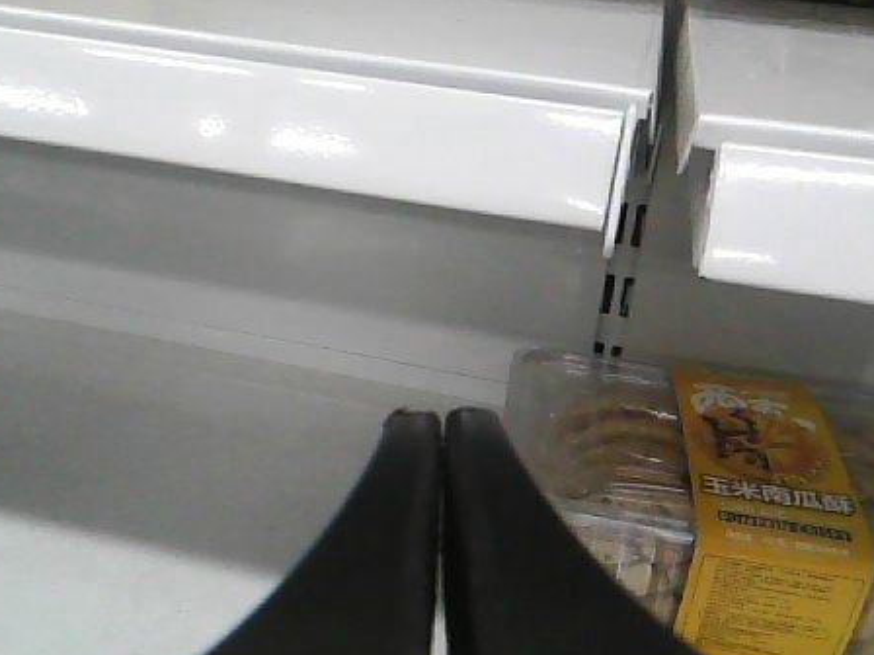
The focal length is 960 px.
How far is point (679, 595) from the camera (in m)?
0.43
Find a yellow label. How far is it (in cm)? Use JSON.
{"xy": [781, 574], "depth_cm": 40.7}
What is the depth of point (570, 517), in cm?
42.1
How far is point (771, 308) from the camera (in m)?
0.59
